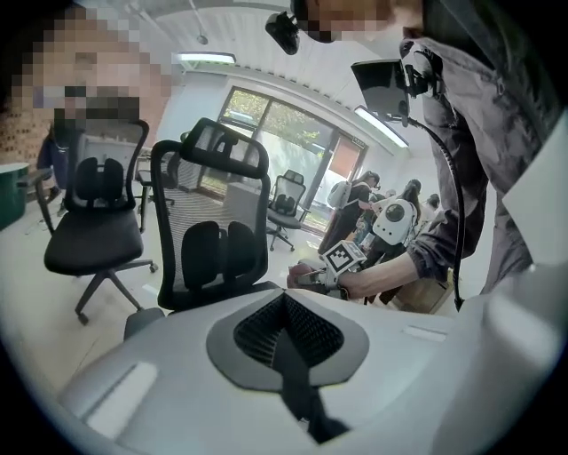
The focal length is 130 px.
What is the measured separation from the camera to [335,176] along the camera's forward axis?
304.8cm

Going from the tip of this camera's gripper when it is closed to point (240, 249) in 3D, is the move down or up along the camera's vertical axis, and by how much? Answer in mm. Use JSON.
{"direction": "down", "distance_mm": 49}

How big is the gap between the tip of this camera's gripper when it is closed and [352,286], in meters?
0.243

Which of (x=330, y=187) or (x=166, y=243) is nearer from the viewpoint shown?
(x=166, y=243)

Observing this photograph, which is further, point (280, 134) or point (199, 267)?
point (280, 134)

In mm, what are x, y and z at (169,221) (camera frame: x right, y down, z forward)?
(-344, -9, 332)

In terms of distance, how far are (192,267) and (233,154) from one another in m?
0.445

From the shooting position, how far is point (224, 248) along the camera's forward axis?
0.481 m

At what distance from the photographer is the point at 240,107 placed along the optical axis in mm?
2416

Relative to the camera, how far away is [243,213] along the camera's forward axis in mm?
562

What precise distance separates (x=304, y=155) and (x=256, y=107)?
63.53 inches

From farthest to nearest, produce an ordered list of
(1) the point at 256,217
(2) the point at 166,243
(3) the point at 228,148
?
1. (1) the point at 256,217
2. (3) the point at 228,148
3. (2) the point at 166,243

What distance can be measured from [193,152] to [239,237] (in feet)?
1.166

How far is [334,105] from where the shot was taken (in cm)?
218.2

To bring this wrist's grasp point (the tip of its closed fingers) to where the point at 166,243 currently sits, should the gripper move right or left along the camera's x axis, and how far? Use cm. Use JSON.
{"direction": "left", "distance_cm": 35.1}

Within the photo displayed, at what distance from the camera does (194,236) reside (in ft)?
1.285

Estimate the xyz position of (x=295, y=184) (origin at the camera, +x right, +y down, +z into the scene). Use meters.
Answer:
(0.196, -0.674, 2.186)

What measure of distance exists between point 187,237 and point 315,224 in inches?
126.12

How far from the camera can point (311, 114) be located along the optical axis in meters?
2.575

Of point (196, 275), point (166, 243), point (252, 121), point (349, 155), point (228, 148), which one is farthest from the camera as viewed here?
point (349, 155)

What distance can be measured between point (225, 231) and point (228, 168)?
0.248m

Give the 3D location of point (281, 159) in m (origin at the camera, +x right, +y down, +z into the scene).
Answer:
(-0.037, -1.486, 2.880)

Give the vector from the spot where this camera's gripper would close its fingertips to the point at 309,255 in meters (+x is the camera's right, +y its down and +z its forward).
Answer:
(0.419, 0.457, 2.046)

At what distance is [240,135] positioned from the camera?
0.481 m

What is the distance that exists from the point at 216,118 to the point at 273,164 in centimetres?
163.0

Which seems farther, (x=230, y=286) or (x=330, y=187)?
(x=330, y=187)

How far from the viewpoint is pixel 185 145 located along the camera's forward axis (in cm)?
32.0
